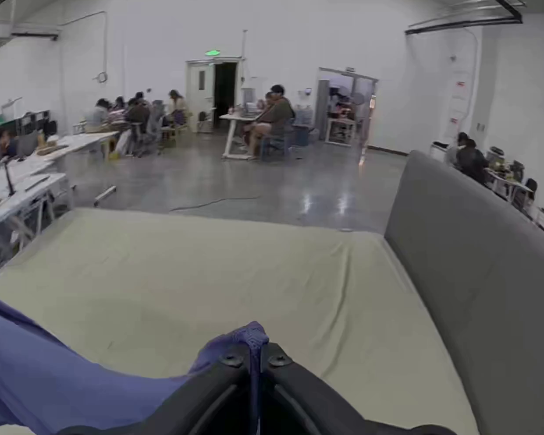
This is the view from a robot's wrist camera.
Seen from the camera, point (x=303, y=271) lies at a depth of 1.00 m.
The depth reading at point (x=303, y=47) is 5.60 m.
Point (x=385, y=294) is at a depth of 0.91 m.
